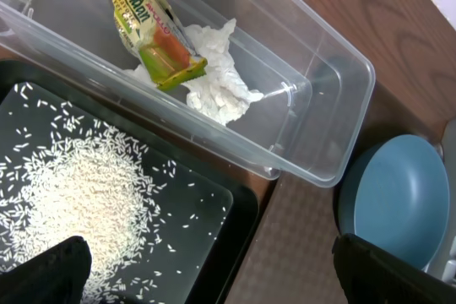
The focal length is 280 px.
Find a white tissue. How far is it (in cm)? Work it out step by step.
Pixel: (221, 97)
Edge pixels: (197, 25), (233, 120)
Size in pixels = √((233 − 197)² + (120 − 25)²) = 102 px
True size ≈ 10.0 cm
Depth = focal length × true size ÷ size in pixels = 280 × 10.0 ÷ 102 = 27.5 cm
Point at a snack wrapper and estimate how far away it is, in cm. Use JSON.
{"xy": [149, 24], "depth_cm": 22.3}
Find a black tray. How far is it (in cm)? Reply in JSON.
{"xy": [210, 278], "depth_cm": 31.2}
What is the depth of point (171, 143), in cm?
29.2
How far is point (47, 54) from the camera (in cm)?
24.4
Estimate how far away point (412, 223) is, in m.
0.423
